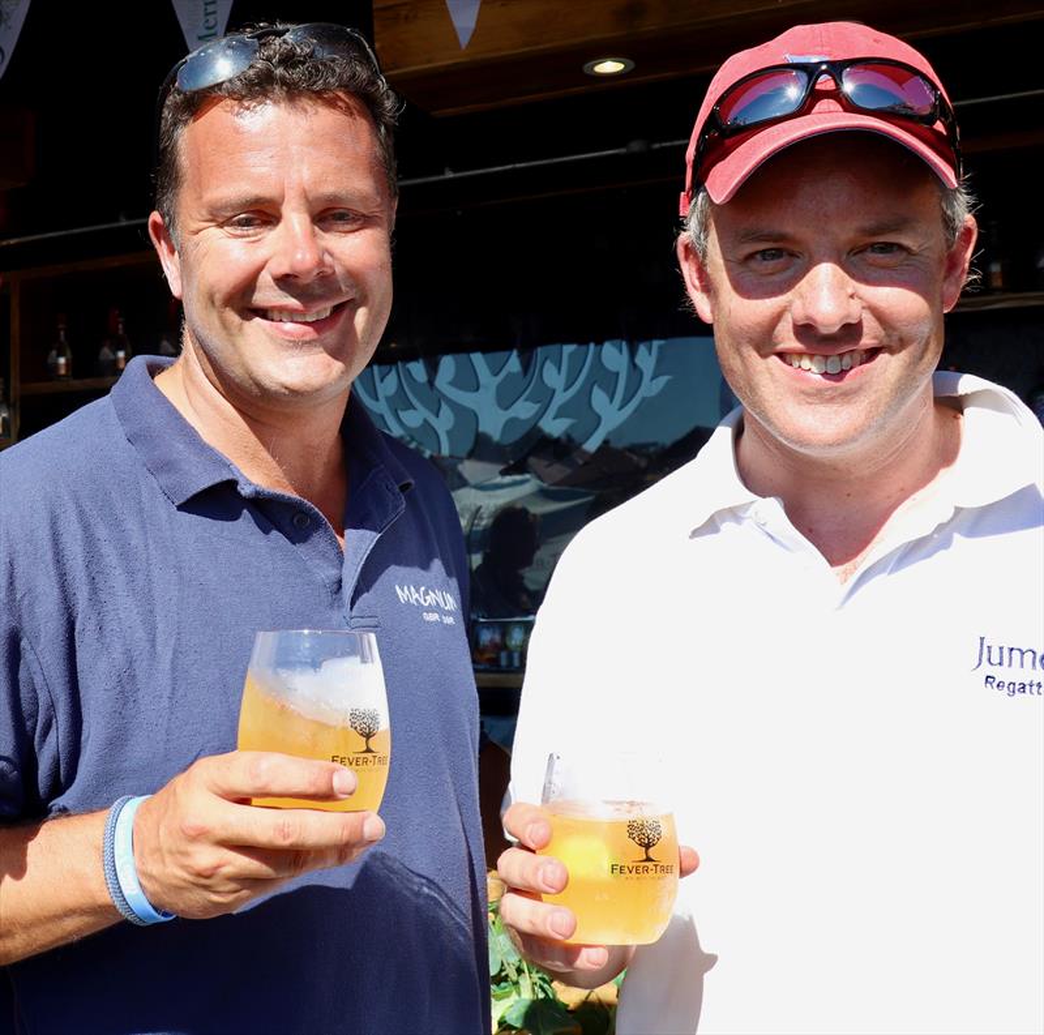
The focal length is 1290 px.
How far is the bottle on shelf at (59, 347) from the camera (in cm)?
578.5
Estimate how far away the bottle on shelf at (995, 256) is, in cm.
431.2
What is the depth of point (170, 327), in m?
5.699
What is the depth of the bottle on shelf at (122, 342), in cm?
572.7
